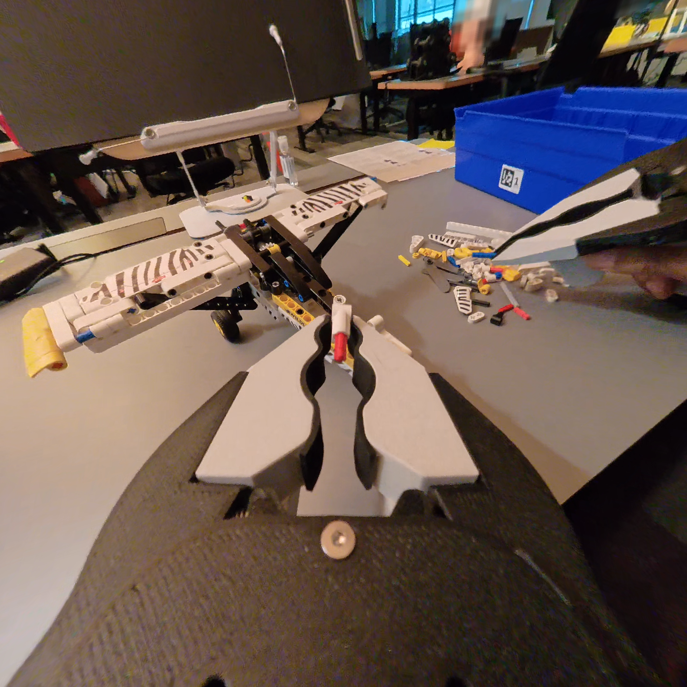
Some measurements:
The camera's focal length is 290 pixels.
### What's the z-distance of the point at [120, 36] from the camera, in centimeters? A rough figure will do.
34 centimeters

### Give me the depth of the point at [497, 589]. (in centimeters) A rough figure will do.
4 centimeters

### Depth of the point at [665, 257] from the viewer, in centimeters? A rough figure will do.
19 centimeters

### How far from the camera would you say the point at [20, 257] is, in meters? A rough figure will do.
0.41 meters

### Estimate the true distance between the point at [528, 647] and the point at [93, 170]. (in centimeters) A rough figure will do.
220 centimeters

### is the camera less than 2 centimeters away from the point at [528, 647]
No

